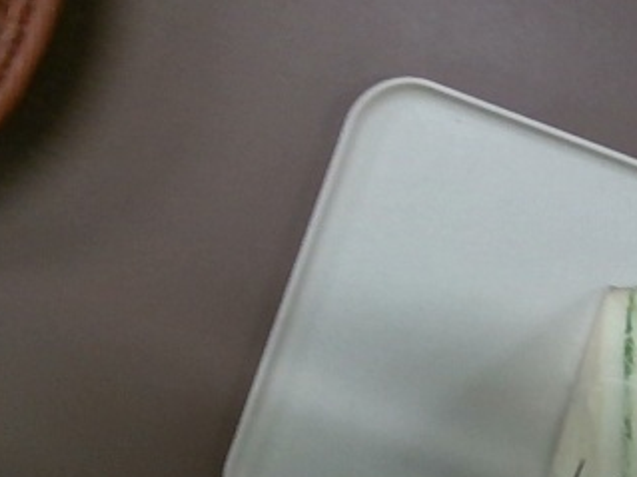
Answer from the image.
1. How much distance separates the camera from the spot at (428, 202)? Report lengths in mm.
400 mm
2. Camera-to-spot at (68, 64) range? Report lengths in mm.
435 mm
3. Which one is farther, camera-wise: the spot at (542, 246) or the spot at (132, 466)?
the spot at (132, 466)
4. Estimate the distance from the camera to the spot at (226, 220). Report lengths in mm.
427 mm
5. What depth would a depth sensor at the camera report for the spot at (114, 430)? Report lengths in mm.
455 mm
6. What's the camera depth reading for the spot at (386, 116)? Report lengths in mm.
400 mm
